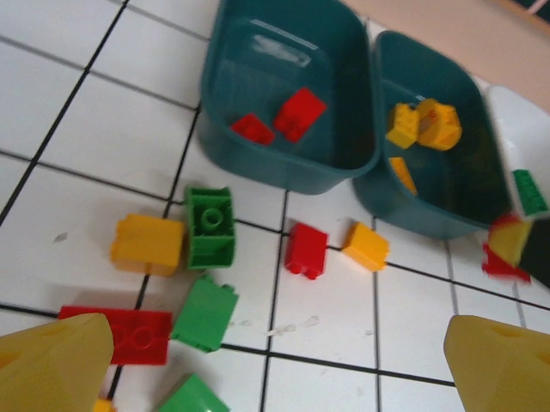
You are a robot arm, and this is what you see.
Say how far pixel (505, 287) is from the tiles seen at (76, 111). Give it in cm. Approx. 47.6 cm.
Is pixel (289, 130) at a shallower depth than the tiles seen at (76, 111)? No.
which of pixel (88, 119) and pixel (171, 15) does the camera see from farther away Pixel (171, 15).
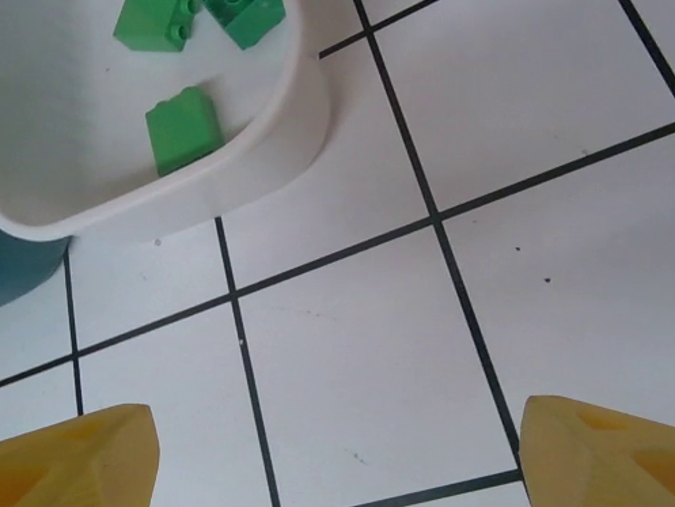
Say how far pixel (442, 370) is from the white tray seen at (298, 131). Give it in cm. Approx. 10.9 cm.
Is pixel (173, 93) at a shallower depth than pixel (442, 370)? No.
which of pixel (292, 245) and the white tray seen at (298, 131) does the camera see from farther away Pixel (292, 245).
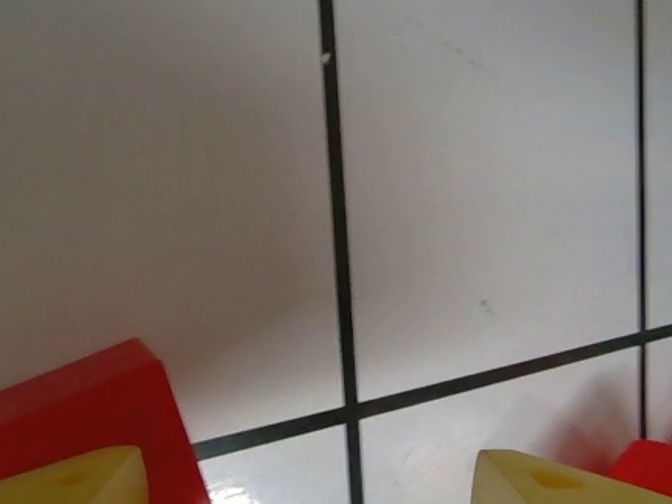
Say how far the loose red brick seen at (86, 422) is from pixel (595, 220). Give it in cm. Approx. 14.0 cm.
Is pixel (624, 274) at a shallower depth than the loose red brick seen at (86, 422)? No.
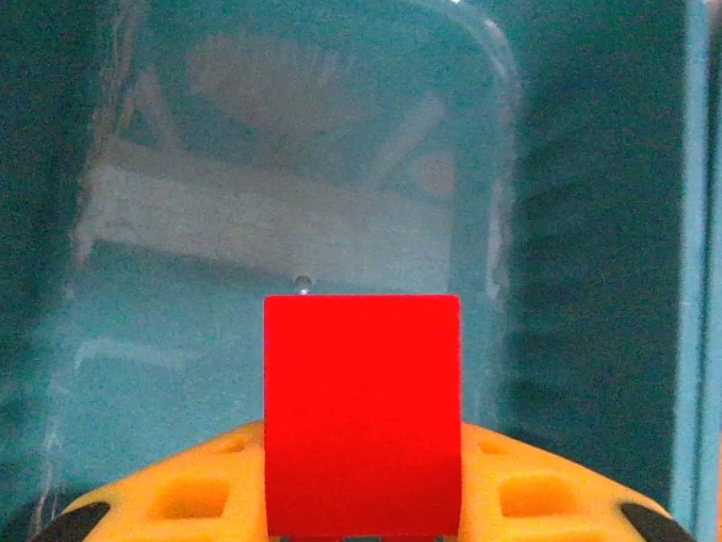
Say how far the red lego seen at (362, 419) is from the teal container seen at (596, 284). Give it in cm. Approx. 9.5 cm.
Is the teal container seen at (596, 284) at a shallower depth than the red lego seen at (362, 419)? No.
